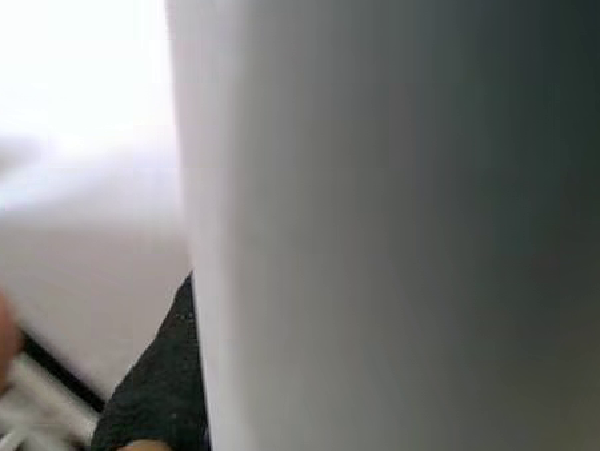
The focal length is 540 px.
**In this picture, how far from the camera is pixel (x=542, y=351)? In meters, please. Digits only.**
0.042

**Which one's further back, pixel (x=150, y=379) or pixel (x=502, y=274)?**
pixel (x=150, y=379)

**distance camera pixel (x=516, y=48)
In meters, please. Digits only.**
0.032

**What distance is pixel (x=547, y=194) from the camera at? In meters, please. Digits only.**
0.035

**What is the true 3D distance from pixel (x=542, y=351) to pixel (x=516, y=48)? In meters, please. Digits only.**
0.023

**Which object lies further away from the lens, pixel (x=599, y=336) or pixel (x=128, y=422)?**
pixel (x=128, y=422)

